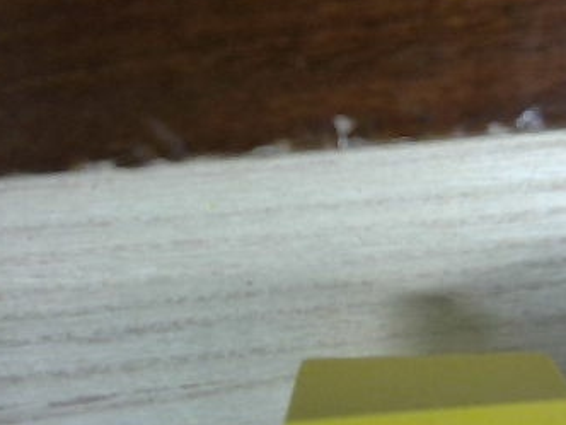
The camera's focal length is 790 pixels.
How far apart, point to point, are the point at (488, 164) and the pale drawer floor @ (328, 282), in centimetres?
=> It's about 4.7 centimetres.
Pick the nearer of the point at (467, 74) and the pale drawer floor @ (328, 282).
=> The point at (467, 74) is closer to the camera.
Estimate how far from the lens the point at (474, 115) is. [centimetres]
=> 9.3 centimetres or so.
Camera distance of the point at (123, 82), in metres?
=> It's roughly 0.093 metres from the lens.
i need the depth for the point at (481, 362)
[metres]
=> The point at (481, 362) sits about 0.140 metres away.
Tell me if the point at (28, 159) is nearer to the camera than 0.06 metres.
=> No.
